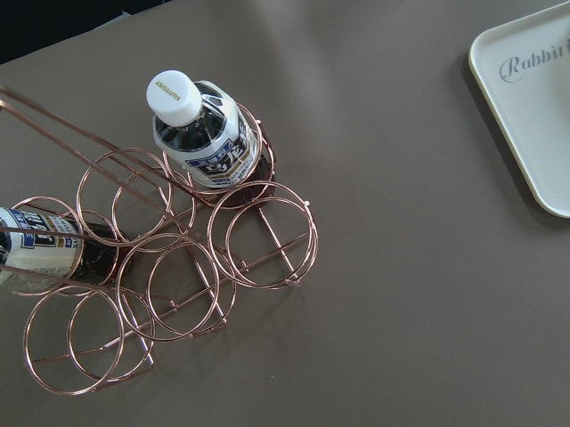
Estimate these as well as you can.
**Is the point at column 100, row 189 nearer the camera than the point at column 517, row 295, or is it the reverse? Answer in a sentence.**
Out of the point at column 100, row 189 and the point at column 517, row 295, closest to the camera is the point at column 517, row 295.

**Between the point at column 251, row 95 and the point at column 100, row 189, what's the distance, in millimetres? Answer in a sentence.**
The distance separating the point at column 251, row 95 and the point at column 100, row 189 is roughly 207 millimetres.

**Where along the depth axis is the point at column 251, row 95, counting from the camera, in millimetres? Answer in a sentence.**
The distance from the camera to the point at column 251, row 95 is 481 millimetres.

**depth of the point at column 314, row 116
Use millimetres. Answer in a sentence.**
The scene depth at the point at column 314, row 116 is 467 millimetres.

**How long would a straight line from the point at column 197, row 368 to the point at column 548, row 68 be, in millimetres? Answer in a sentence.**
The 3D distance between the point at column 197, row 368 and the point at column 548, row 68 comes to 490 millimetres.

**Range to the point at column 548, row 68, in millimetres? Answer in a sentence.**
The range from the camera to the point at column 548, row 68 is 444 millimetres.

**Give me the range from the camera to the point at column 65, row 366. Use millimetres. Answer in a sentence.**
Looking through the camera, the point at column 65, row 366 is about 445 millimetres away.

